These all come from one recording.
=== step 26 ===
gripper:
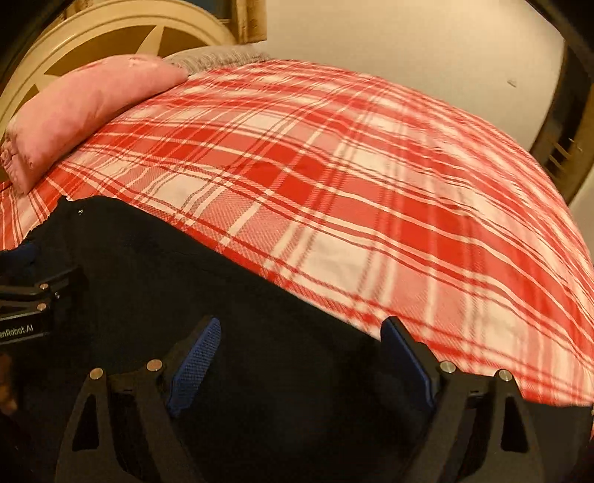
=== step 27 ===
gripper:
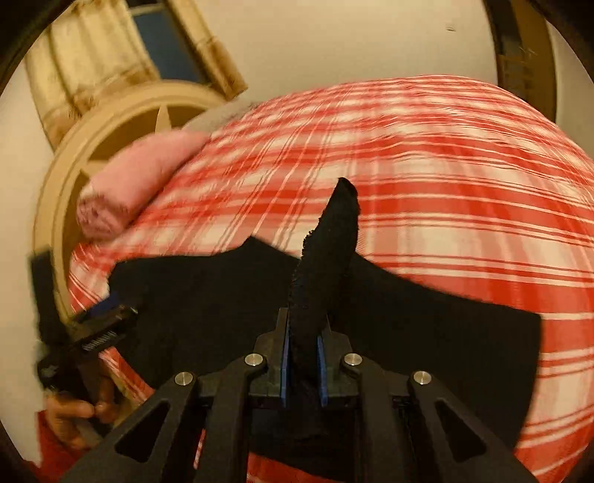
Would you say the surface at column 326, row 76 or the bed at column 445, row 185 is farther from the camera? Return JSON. {"estimate": "surface at column 326, row 76"}
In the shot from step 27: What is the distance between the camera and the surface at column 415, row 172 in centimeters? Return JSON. {"estimate_cm": 33.9}
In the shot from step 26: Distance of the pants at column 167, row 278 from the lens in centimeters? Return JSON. {"estimate_cm": 14.1}
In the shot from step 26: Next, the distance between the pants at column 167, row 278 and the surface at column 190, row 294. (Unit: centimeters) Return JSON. {"estimate_cm": 2.3}
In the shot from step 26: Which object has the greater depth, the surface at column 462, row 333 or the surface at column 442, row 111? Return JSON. {"estimate": "surface at column 442, row 111"}
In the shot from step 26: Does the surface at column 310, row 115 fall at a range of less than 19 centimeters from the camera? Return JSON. {"estimate": false}
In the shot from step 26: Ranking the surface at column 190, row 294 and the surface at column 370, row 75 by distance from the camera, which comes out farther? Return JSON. {"estimate": "surface at column 370, row 75"}
